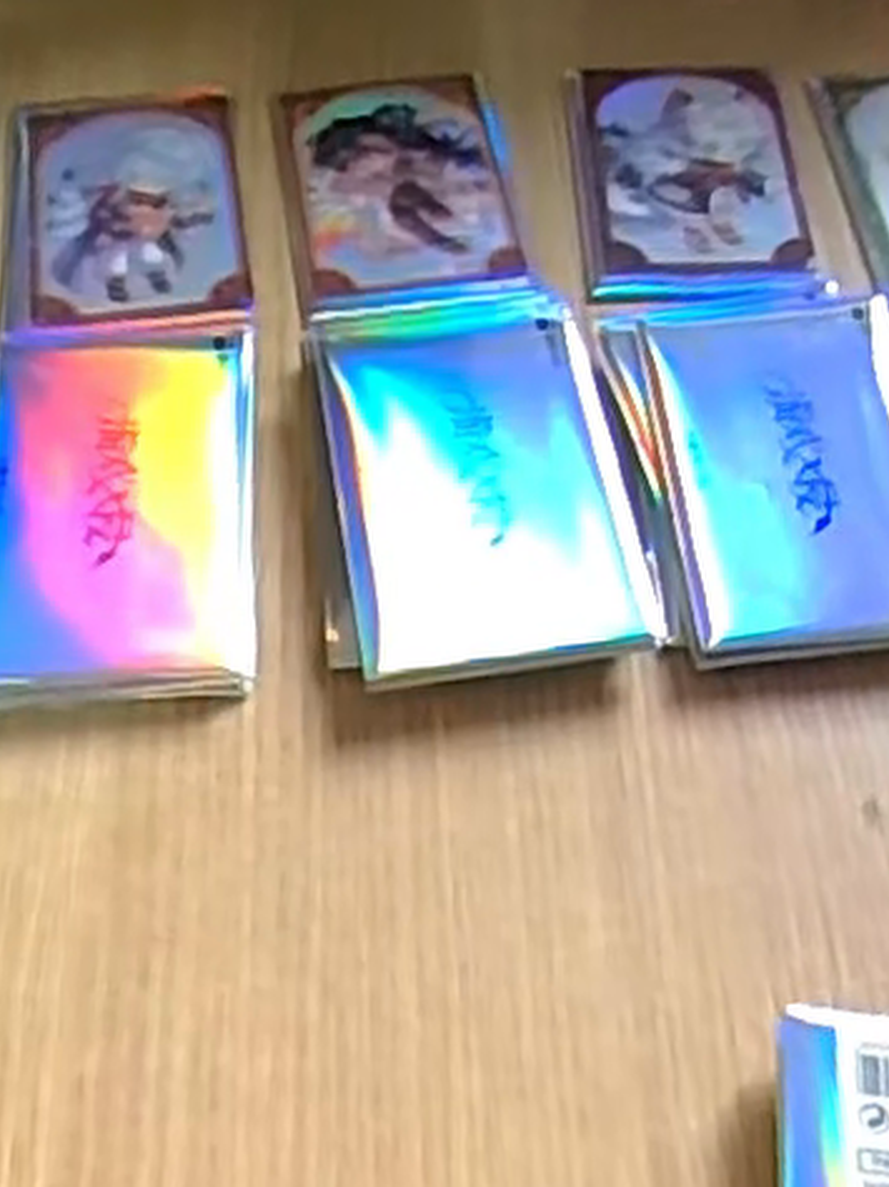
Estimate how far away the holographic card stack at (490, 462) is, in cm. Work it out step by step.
Opposite edges: (456, 290), (519, 672)
Physical size ≈ 8.5 cm
Size in the image = √((519 − 456)² + (672 − 290)²) = 387 px
Focal length ≈ 1570 px
Depth = focal length × physical size ÷ size in the image = 1570 × 8.5 ÷ 387 = 34.5 cm
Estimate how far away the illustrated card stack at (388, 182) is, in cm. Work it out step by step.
Opposite edges: (287, 210), (504, 176)
Physical size ≈ 5.8 cm
Size in the image = √((504 − 287)² + (210 − 176)²) = 220 px
Depth = focal length × physical size ÷ size in the image = 1570 × 5.8 ÷ 220 = 41.4 cm
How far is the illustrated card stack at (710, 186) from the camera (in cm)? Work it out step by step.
Opposite edges: (577, 187), (799, 187)
Physical size ≈ 5.9 cm
Size in the image = 799 − 577 = 222 px
Depth = focal length × physical size ÷ size in the image = 1570 × 5.9 ÷ 222 = 41.7 cm
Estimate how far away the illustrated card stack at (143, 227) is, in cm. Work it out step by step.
Opposite edges: (5, 254), (248, 254)
Physical size ≈ 6.3 cm
Size in the image = 248 − 5 = 243 px
Depth = focal length × physical size ÷ size in the image = 1570 × 6.3 ÷ 243 = 40.7 cm
